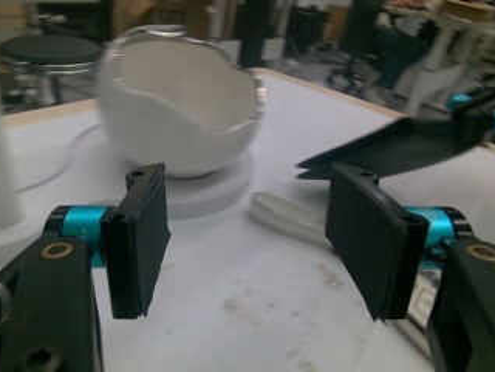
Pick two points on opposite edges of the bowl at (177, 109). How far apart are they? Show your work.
True size ≈ 12.4 cm
Edges: (101, 62), (248, 145)
Size in the image = √((248 − 101)² + (145 − 62)²) = 169 px
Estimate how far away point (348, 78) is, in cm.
311.7
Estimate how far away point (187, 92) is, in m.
0.333
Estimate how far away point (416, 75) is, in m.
2.685
